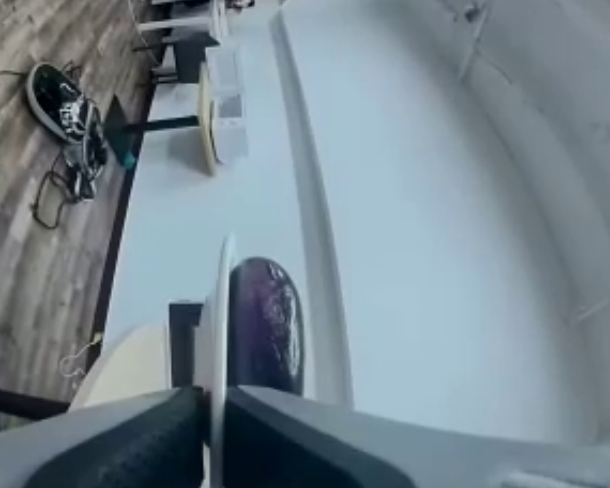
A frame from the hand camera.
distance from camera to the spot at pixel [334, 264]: 1.99 meters
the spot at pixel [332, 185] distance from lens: 2.24 meters
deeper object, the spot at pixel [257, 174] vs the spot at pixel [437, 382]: the spot at pixel [257, 174]
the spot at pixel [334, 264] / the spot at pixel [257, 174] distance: 0.92 meters
